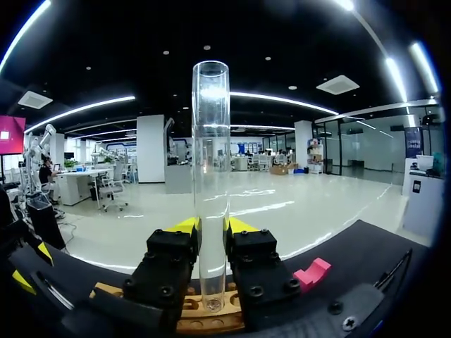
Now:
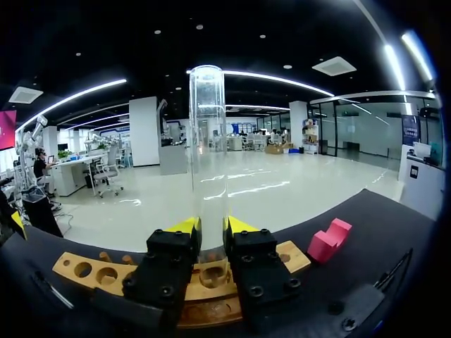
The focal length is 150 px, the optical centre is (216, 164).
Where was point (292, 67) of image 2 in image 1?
[296, 87]
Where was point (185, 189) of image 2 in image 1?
[189, 208]
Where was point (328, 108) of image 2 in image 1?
[333, 126]
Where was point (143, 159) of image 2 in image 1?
[148, 176]
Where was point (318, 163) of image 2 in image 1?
[323, 183]
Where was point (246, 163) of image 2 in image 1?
[251, 183]
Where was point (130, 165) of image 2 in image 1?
[135, 181]
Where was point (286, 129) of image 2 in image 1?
[291, 149]
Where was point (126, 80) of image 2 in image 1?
[134, 97]
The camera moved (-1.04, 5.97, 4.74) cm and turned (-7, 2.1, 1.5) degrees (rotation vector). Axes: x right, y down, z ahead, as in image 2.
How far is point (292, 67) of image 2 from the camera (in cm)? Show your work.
In image 1: (296, 87)
Lens distortion: too large to triangulate
Depth ≈ 299.7 cm
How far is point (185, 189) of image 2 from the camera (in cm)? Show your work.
In image 1: (189, 208)
Lens distortion: small
Without the rotation = (189, 208) rotated by (7, -2.1, -1.5) degrees = (185, 190)
Parallax in y = 190 - 189 = 1 px, too small to triangulate
Depth ≈ 275.4 cm
